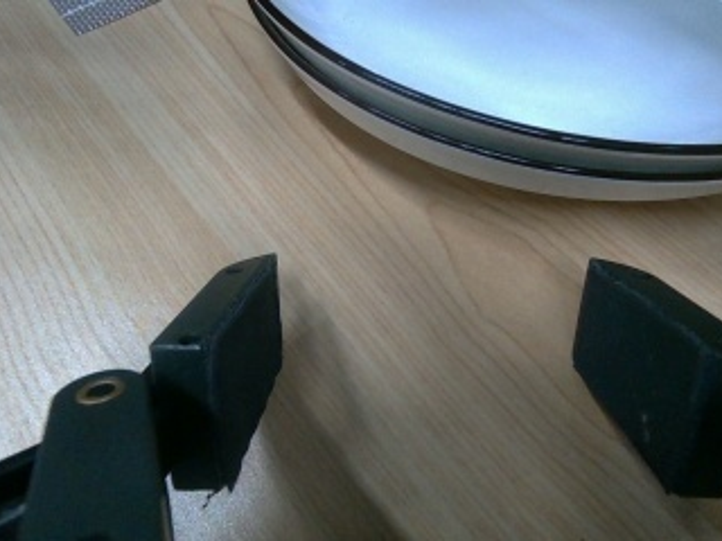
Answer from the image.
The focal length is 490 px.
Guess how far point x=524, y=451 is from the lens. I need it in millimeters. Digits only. 94
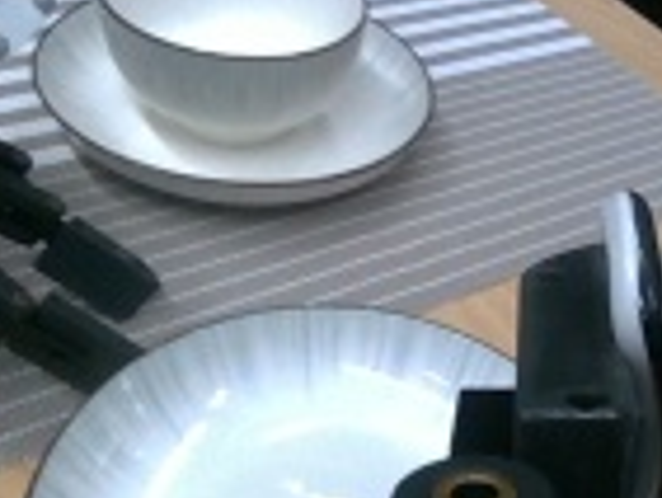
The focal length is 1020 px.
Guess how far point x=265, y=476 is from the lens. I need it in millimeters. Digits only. 348
